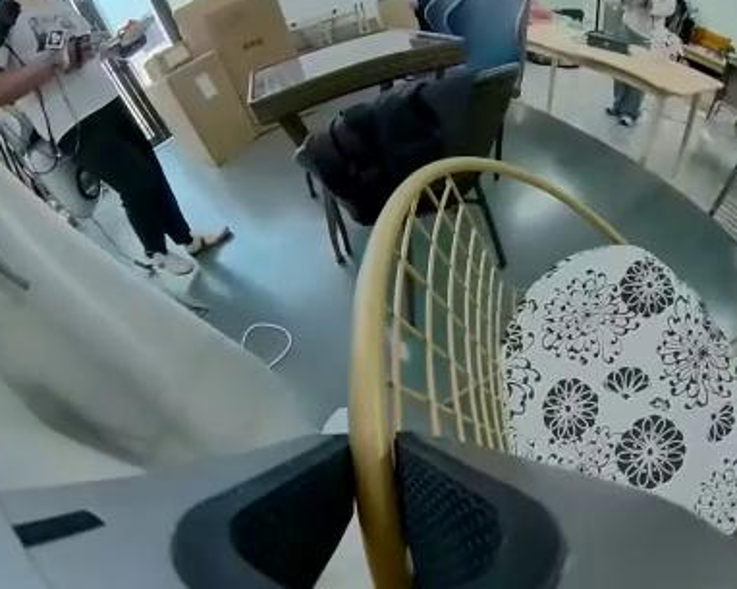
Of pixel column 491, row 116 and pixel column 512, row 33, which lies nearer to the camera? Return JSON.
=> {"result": "pixel column 491, row 116"}
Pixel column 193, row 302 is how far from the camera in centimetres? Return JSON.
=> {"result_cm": 139.8}
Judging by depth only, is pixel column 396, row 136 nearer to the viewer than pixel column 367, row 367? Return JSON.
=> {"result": false}
